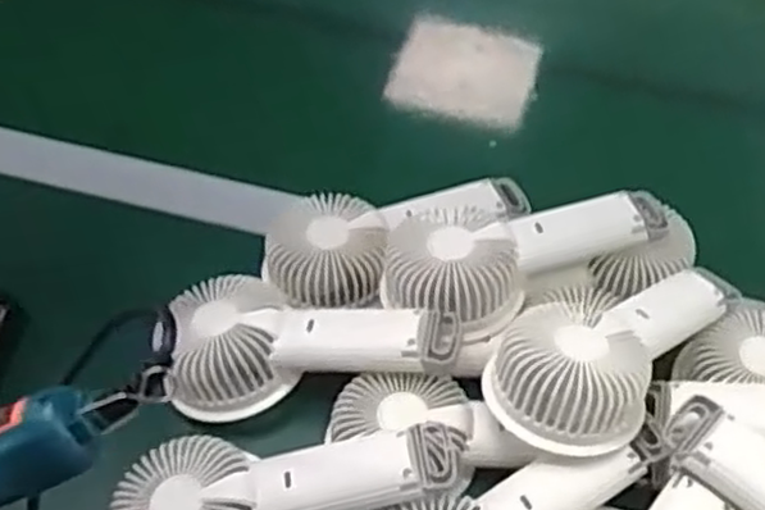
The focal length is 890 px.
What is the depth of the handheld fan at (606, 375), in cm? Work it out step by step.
Edge pixels: (690, 269), (556, 457)
Real size ≈ 13.3 cm
Apparent size = sqrt((690 - 556)^2 + (457 - 269)^2) = 231 px
Distance from the camera = focal length * real size / apparent size = 890 * 13.3 / 231 = 51.2 cm
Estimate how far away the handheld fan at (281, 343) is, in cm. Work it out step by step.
Edge pixels: (171, 348), (461, 348)
Real size ≈ 17.2 cm
Apparent size = 461 - 171 = 290 px
Distance from the camera = focal length * real size / apparent size = 890 * 17.2 / 290 = 52.8 cm
